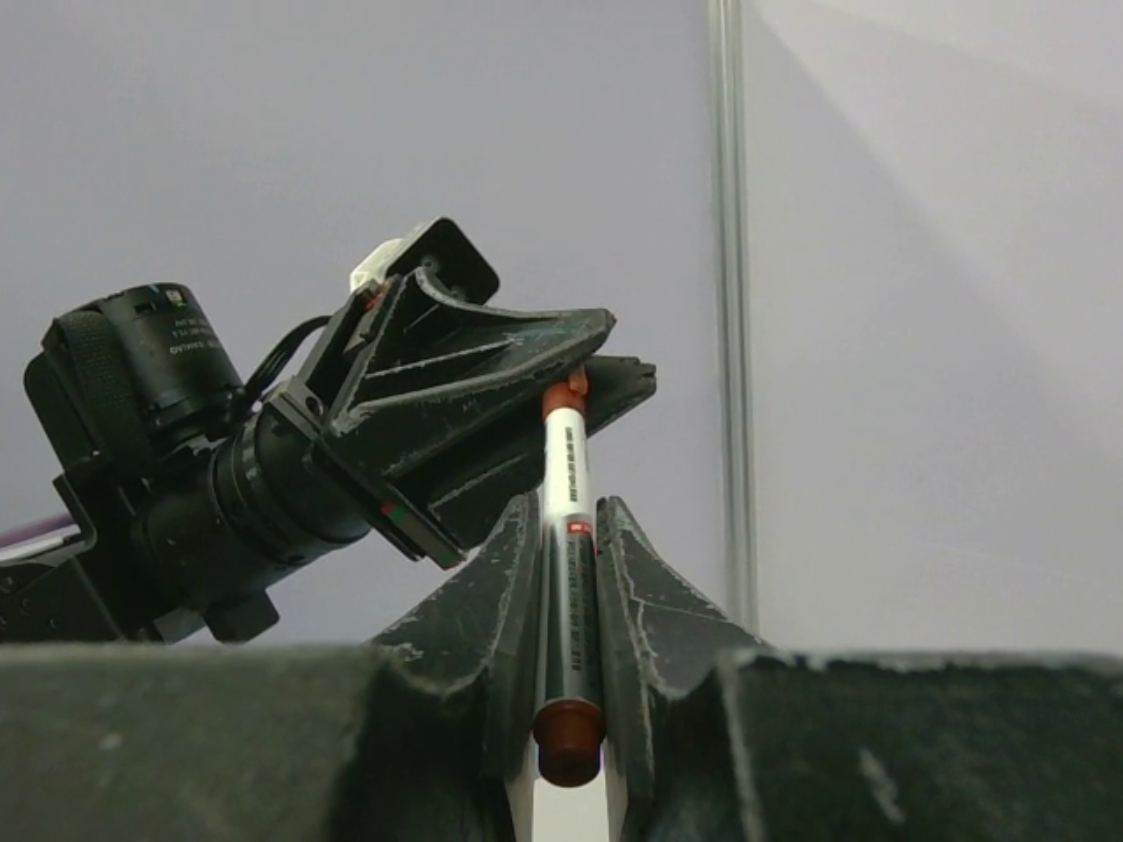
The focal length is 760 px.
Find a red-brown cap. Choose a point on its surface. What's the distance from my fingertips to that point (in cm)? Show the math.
Where the fingertips would meet: pixel (570, 509), depth ≈ 15.0 cm
Red-brown cap: pixel (569, 720), depth ≈ 10.0 cm
Ahead = object depth − fingertip depth = 10.0 − 15.0 = -5.0 cm
Right of the fingertips ≈ 0.0 cm
Down from the fingertips ≈ 2.2 cm
Distance = √(ahead² + right² + down²) = √((-5.0)² + 0.0² + 2.2²) = 5.5 cm
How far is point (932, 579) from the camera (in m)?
0.808
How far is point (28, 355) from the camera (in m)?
0.592
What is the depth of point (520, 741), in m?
0.087
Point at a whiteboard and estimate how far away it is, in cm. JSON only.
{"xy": [1039, 165], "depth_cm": 66.7}
